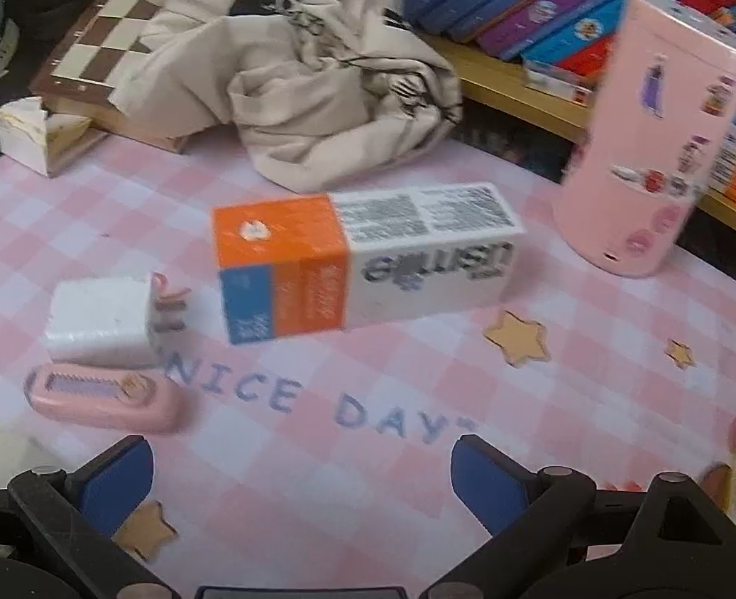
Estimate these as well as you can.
camera to the surface at <118, 16> distance pls
Report lengths in inches. Number only. Answer: 13.4
The comb case at <104, 401> closer than 3 inches to the lens? Answer: nope
Which one is closer up, the beige garment at <289, 57> or the surface at <577, 456>? Answer: surface at <577, 456>
How far is the tall pink tin at <658, 135> from the beige garment at <289, 57>? Report lengths in inches. Number only. Answer: 9.0
Give me the depth of the pink checked mat at <388, 412>. Report lengths in inches. Number only. Answer: 9.3
Tell me if the surface at <343, 180> is nearer to the camera than 30 inches. Answer: yep
